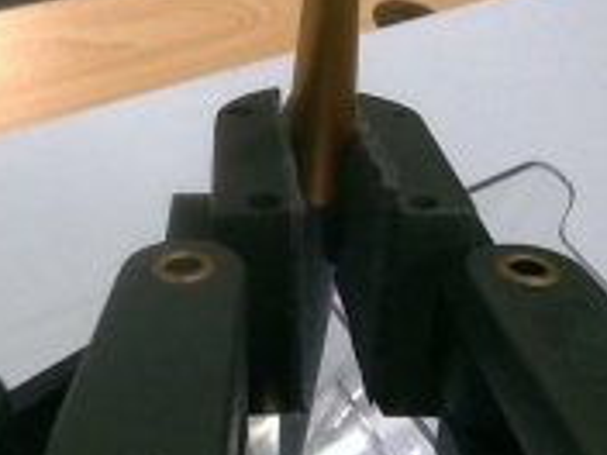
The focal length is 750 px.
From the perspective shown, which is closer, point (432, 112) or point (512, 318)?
point (512, 318)

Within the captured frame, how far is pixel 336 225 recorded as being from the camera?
0.353 ft

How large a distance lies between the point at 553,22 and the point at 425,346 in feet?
1.390

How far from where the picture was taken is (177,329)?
6.9cm

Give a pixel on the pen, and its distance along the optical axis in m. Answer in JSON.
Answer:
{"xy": [325, 36], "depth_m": 0.097}

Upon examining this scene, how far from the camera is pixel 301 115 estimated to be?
0.104 meters

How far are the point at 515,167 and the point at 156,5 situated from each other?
0.699 ft

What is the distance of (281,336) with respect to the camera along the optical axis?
0.087 meters

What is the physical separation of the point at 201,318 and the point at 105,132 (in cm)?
26.5

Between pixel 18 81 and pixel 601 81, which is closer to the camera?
pixel 18 81

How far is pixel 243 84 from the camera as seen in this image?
1.178ft

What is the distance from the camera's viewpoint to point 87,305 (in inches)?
10.43

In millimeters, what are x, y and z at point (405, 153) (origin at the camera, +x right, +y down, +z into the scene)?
(13, -10, 99)

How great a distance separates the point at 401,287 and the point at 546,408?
2.8cm

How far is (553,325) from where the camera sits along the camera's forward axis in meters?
0.071

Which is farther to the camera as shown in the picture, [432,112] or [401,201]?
[432,112]

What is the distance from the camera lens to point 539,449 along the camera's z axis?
64 millimetres

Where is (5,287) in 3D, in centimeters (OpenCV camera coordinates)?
(-10.6, 2.1, 26.1)
